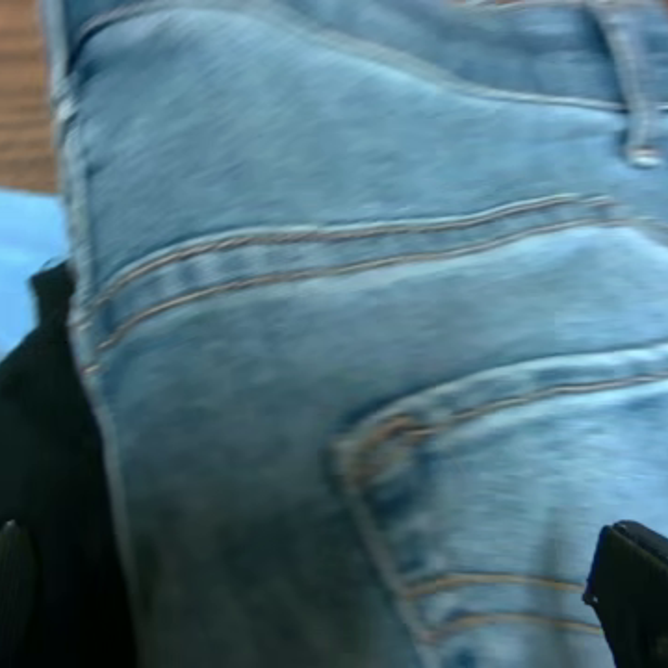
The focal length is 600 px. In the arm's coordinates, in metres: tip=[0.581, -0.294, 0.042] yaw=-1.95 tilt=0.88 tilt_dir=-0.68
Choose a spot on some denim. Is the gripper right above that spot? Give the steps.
Denim: at (451, 346)
Going straight down, the gripper lands at: (310, 552)
Error right in the picture ~ 0.022 m
Error up in the picture ~ 0.035 m
Picture right, in the arm's axes = (cos(yaw), sin(yaw)) = (cos(-1.95), sin(-1.95)) = (-0.370, -0.929)
Picture up, in the arm's axes = (-sin(yaw), cos(yaw)) = (0.929, -0.370)
Move = error right * picture right + error up * picture up = 0.022 * (-0.370, -0.929) + 0.035 * (0.929, -0.370) = (0.024, -0.033) m
Target = tip + move = (0.581, -0.294) + (0.024, -0.033) = (0.605, -0.327) m
Length of the move = sqrt(0.024**2 + (-0.033)**2) = 0.041 m
Lined up (within 0.02 m)? 0.041 >= 0.02, so no
